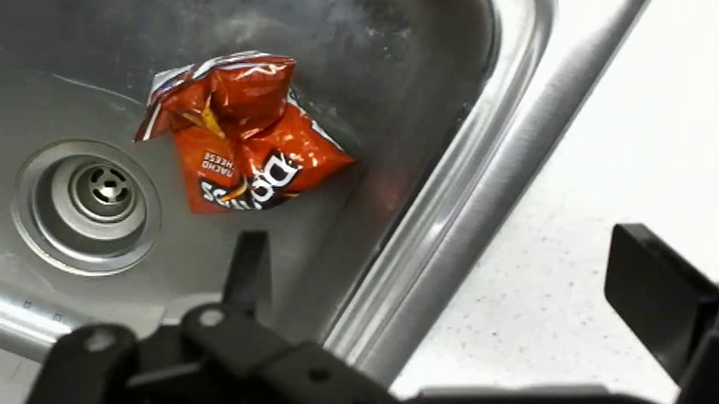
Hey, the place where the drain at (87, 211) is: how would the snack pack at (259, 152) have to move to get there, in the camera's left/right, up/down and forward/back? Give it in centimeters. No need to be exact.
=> 16 centimeters left, 4 centimeters down, 11 centimeters forward
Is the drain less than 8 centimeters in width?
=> no
